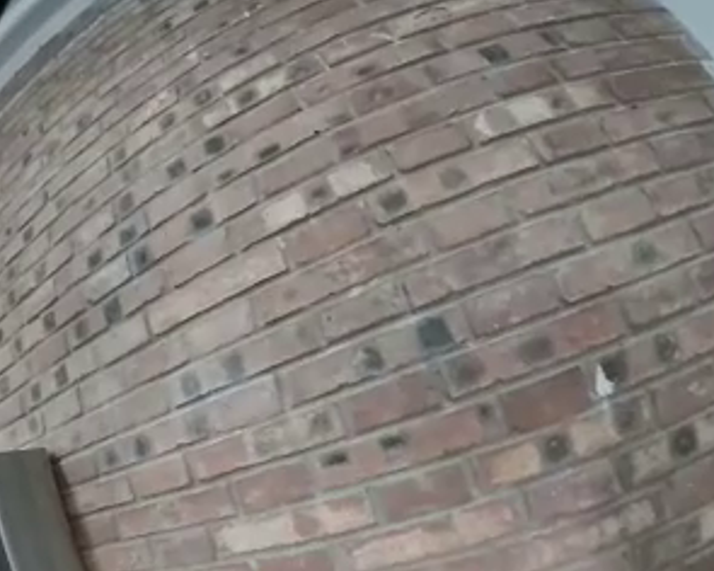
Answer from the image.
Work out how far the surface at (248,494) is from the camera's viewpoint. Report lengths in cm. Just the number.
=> 41.4
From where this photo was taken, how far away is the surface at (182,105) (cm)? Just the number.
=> 62.8
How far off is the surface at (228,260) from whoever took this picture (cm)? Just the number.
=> 52.0
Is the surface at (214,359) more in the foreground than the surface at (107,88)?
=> Yes
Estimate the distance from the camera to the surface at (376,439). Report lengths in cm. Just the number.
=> 42.1
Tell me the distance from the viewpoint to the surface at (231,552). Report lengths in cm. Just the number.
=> 39.1
